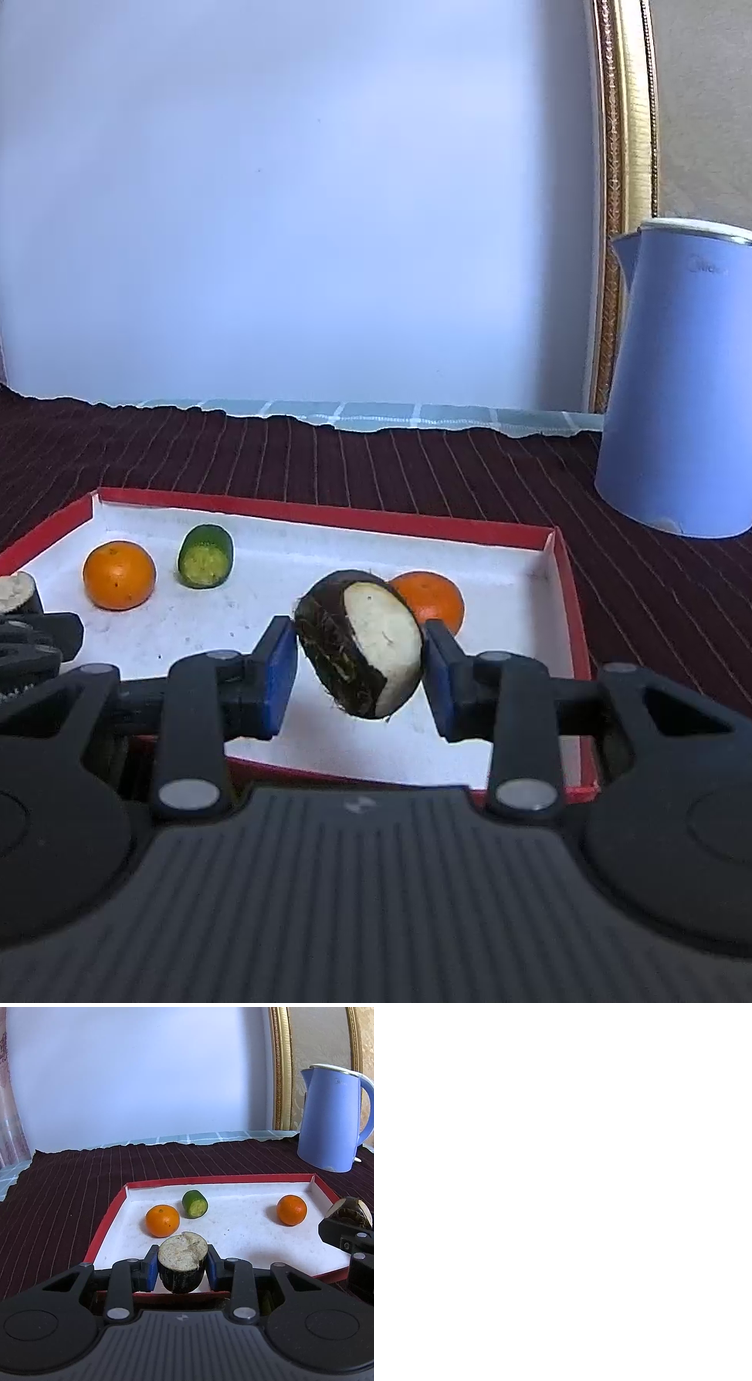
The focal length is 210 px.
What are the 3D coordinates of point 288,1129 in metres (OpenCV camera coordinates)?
(0.376, -0.241, 0.709)

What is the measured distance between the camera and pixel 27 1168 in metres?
0.516

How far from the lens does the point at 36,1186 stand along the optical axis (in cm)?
41.5

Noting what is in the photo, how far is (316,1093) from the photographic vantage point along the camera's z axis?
356 millimetres

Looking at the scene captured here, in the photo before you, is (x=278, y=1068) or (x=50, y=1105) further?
(x=50, y=1105)

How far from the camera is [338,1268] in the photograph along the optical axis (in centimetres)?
19.2

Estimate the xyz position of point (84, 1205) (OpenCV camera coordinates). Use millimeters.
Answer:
(-174, 19, 336)

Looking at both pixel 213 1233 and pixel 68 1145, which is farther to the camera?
pixel 68 1145

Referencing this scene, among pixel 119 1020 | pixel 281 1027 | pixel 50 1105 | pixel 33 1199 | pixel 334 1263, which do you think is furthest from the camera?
pixel 50 1105

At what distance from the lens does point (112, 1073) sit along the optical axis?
73.1cm

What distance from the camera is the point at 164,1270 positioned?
12.3 cm

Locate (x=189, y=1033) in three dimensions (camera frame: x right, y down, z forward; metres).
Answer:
(0.014, -0.601, 0.639)

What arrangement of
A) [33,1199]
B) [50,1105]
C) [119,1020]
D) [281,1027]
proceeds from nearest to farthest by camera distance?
[33,1199] < [281,1027] < [119,1020] < [50,1105]

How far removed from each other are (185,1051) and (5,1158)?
0.986 m

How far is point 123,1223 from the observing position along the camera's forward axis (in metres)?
0.287

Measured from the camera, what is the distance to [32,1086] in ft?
2.401

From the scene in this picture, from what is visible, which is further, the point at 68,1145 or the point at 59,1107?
the point at 68,1145

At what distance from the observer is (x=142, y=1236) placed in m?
0.266

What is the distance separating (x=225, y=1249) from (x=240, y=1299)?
0.177 metres

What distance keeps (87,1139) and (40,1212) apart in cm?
65.2

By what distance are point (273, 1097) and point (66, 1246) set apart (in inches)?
29.77

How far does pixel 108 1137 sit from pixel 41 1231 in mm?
681

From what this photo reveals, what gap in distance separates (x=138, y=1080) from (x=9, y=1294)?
80.9cm
